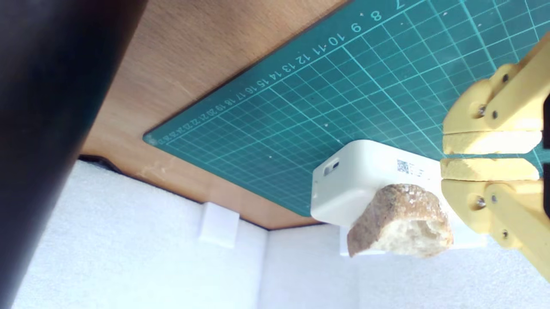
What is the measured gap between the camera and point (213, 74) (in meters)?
0.273

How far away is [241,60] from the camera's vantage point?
25.4 cm

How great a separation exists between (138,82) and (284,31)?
0.153m

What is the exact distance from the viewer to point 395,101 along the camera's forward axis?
0.268m

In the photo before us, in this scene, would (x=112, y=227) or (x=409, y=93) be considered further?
(x=112, y=227)

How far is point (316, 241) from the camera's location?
1.903ft

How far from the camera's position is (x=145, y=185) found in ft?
1.673

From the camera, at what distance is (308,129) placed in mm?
322

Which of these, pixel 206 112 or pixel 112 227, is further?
pixel 112 227

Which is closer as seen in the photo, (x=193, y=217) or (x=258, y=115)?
(x=258, y=115)

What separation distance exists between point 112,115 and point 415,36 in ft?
1.017

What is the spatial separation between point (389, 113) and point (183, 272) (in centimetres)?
41.0

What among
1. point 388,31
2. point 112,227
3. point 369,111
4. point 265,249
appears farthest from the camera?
point 265,249

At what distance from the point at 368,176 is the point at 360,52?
124 mm

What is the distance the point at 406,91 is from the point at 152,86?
22.4 centimetres

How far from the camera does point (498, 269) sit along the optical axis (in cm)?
37.3

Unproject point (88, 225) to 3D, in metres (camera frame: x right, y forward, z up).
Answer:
(-0.246, 0.443, -0.086)

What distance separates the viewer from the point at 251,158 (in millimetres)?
395

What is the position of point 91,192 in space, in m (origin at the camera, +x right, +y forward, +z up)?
(-0.248, 0.455, -0.042)

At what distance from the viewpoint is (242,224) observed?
24.89 inches

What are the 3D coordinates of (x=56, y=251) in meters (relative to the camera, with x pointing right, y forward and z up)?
(-0.270, 0.409, -0.114)

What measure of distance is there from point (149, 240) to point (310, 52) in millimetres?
394

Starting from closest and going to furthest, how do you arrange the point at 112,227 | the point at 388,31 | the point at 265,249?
the point at 388,31
the point at 112,227
the point at 265,249
